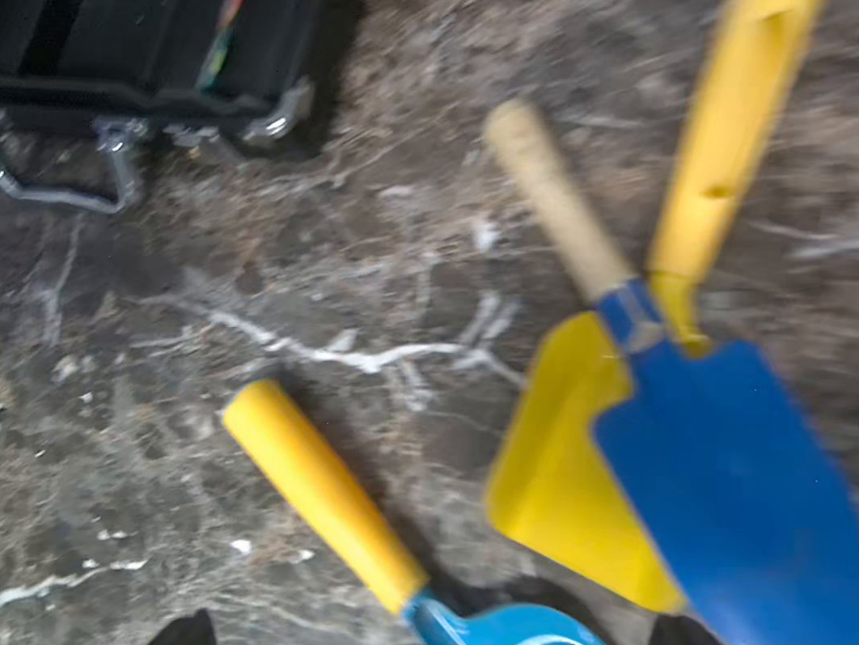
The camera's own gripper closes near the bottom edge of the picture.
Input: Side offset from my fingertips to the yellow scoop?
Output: 0.046 m right
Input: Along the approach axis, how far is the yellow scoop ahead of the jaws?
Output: 0.085 m
